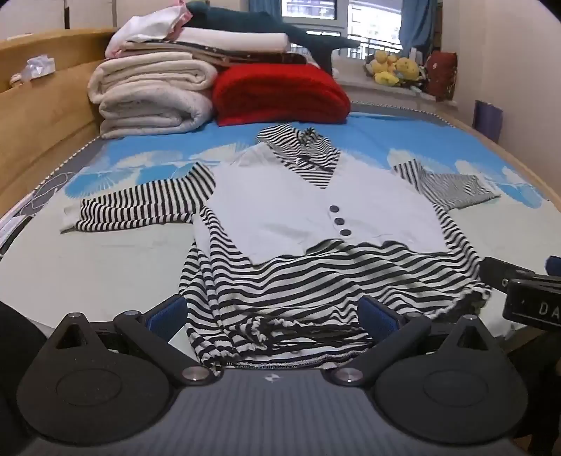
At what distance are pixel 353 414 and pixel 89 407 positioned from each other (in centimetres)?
6.0

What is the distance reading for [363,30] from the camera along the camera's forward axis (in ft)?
6.03

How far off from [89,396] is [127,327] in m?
0.04

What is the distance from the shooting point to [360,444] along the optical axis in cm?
3.6

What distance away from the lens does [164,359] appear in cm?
6.4

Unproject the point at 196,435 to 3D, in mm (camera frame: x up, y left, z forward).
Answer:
(-40, 16, 39)

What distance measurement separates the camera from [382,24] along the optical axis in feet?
5.83

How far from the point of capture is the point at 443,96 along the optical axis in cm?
135.0

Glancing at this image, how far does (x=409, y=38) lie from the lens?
60.33 inches

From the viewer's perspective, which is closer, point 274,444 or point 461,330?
point 274,444

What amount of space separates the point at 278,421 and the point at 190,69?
0.88m

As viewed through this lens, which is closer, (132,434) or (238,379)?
(132,434)

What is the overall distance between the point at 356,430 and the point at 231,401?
0.03 m

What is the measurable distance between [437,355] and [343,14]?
2.81 m

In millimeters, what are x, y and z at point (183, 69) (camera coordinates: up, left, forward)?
(519, 287, 663)

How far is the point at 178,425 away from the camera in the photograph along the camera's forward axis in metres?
0.04

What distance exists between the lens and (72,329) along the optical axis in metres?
0.07

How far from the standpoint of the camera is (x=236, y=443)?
3.8cm

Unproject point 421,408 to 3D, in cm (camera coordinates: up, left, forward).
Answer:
(-3.9, -3.3, 4.2)
